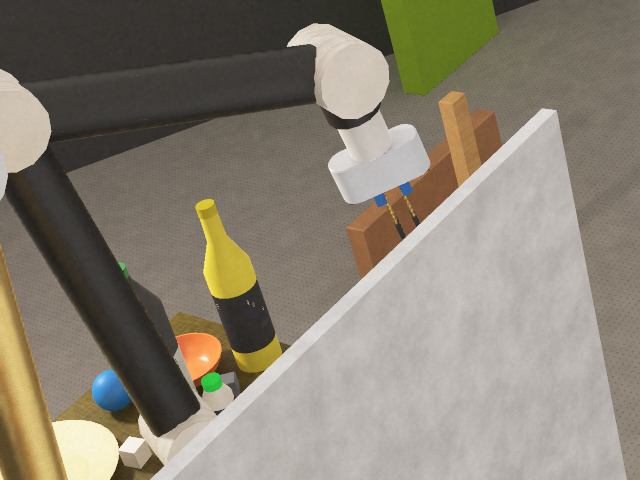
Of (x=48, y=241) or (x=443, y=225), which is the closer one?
(x=443, y=225)

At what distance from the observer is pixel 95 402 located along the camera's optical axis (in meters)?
2.191

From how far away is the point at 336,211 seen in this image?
13.101ft

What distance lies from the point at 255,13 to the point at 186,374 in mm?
2719

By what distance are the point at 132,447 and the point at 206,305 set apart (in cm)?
169.3

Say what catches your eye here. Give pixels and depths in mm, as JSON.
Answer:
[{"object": "bottle", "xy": [237, 295], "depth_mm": 2118}, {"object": "ball", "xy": [109, 392], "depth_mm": 2166}]

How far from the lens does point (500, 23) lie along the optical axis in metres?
4.776

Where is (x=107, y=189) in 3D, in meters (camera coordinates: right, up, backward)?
(-0.701, 0.167, -4.494)

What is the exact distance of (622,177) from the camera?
374.7 centimetres

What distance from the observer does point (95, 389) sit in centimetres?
217.7

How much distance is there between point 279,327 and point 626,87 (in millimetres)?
1384

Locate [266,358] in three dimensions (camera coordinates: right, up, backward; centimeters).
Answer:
(-8.6, -19.0, -218.8)

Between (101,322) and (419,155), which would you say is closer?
(101,322)

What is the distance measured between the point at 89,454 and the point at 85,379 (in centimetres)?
150.9

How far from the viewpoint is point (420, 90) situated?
14.629 feet

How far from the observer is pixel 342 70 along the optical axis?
1744 mm

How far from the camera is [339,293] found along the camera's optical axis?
3.633m
